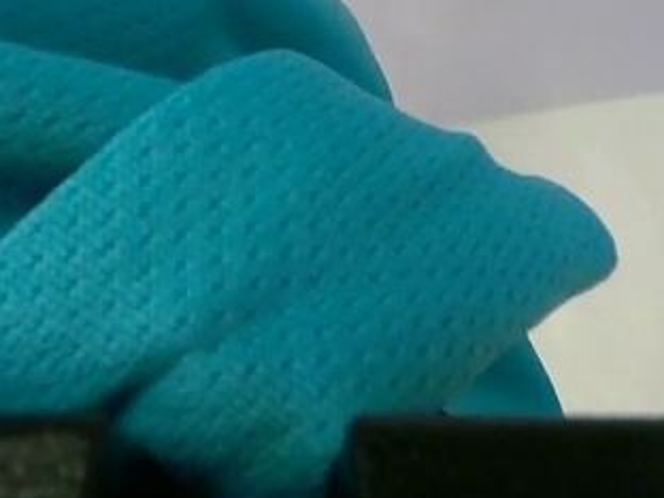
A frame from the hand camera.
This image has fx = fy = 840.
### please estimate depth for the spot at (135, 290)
2.5 inches.

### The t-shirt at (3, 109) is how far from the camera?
2.5 inches.

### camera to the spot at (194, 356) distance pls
2.5 inches.

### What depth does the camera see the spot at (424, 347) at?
2.8 inches.

